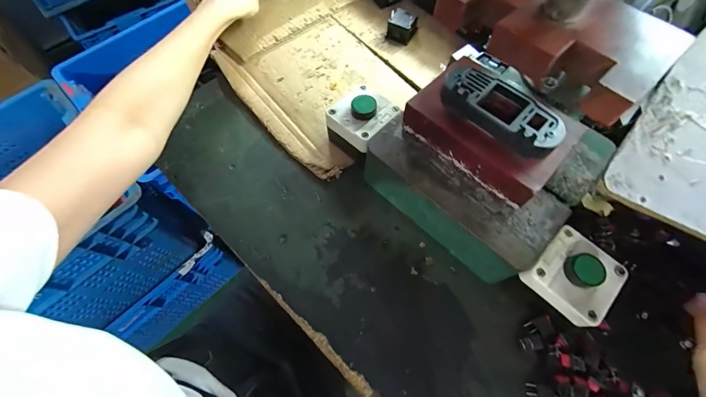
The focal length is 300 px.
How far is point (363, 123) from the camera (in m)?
0.337
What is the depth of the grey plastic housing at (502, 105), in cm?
28.1
